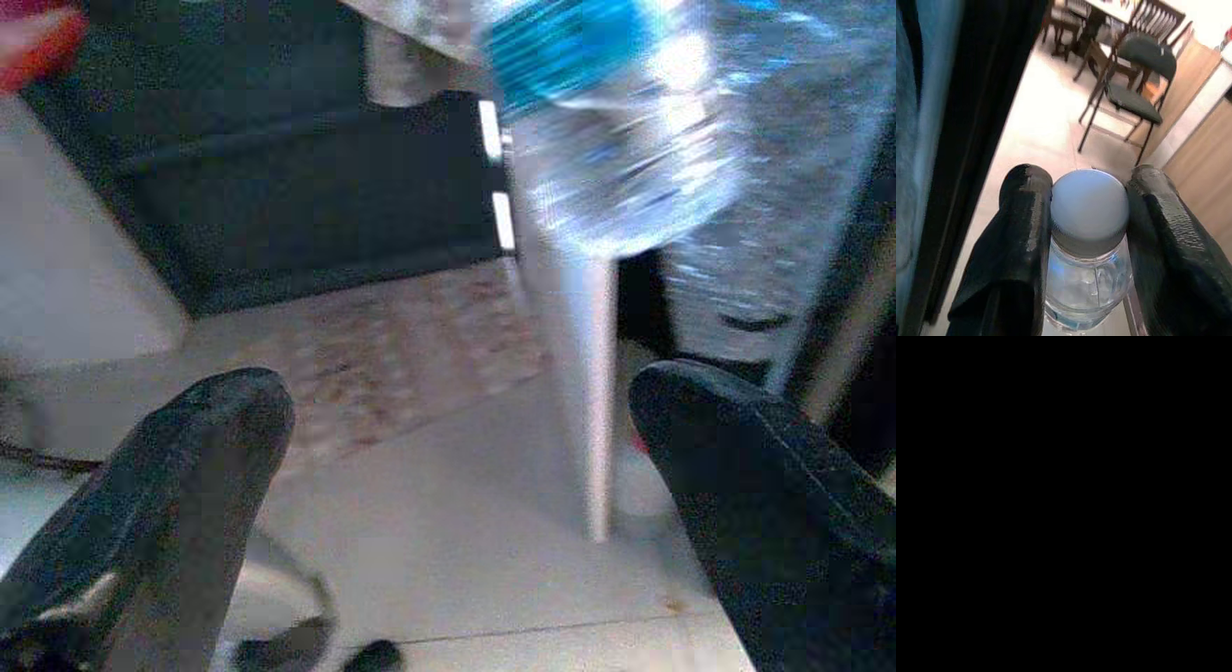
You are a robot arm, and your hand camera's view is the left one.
What's the distance from my viewpoint to point (425,81)?
Approx. 89.2 cm.
which one is more distant point (102,572) or point (381,514)
Point (381,514).
What distance is point (784,317) from the camera at?
Approx. 37.7 cm.
nearer the camera? point (499,568) or point (360,322)
Point (499,568).
quick q: point (719,379) under 17 cm from the cam?
Yes.
how far is it point (784,317) to point (719,379)
Approx. 34.7 cm.
